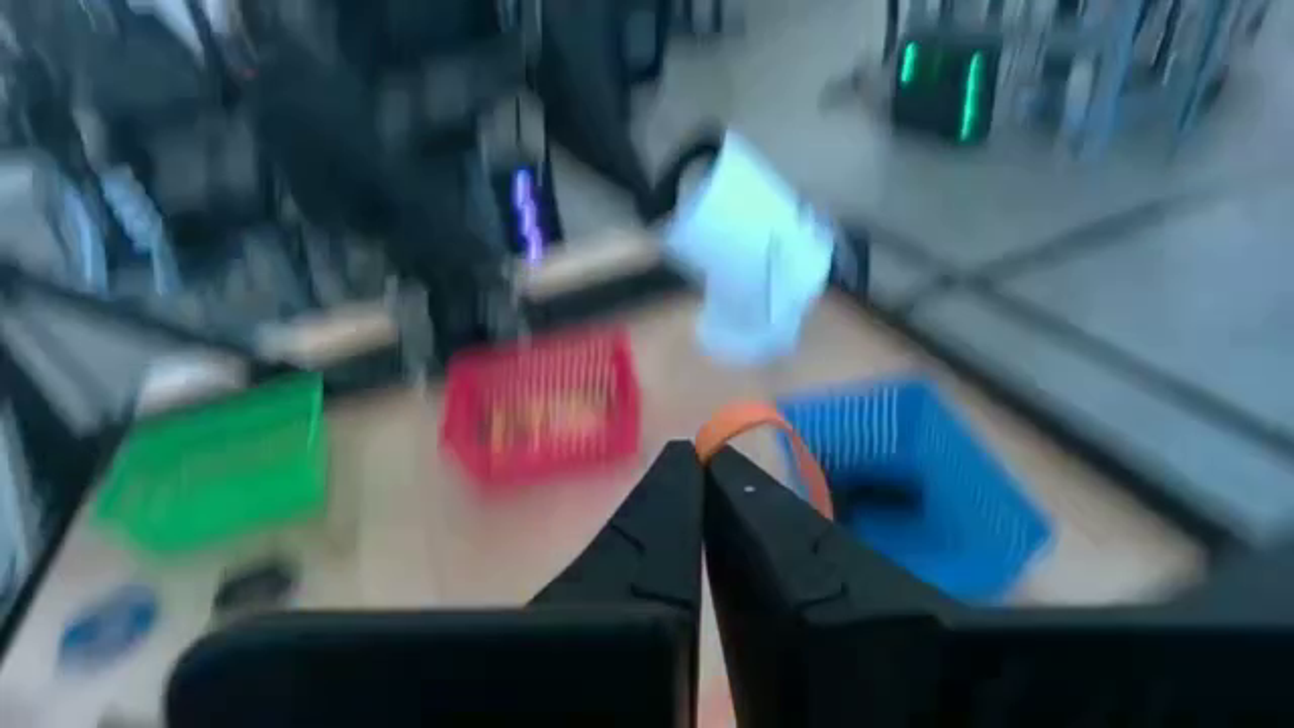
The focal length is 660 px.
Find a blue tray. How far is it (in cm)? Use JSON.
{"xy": [878, 427], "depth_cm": 46.9}
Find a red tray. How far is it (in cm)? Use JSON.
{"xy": [540, 395], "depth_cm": 57.4}
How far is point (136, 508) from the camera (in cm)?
45.8
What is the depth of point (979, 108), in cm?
322.1
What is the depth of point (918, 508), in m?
0.429
